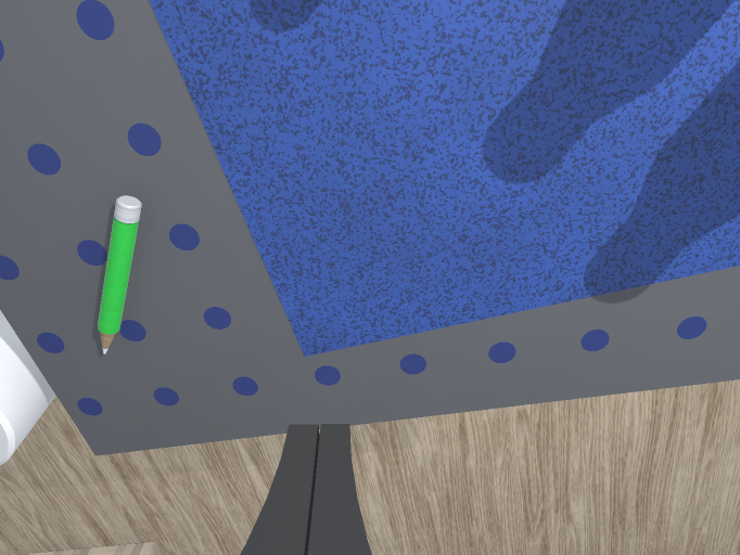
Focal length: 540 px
In this image, the depth of the marker near column 118, row 267 is roughly 292 millimetres.
The vector from the marker near column 118, row 267 to the spot at pixel column 641, row 267 has a length of 285 millimetres.
The segment joining the spot at pixel column 183, row 498 and the spot at pixel column 355, row 289 has a length of 1874 millimetres.
In this photo, of the spot at pixel column 114, row 36 and the spot at pixel column 641, row 267, the one closer to the camera is the spot at pixel column 114, row 36.
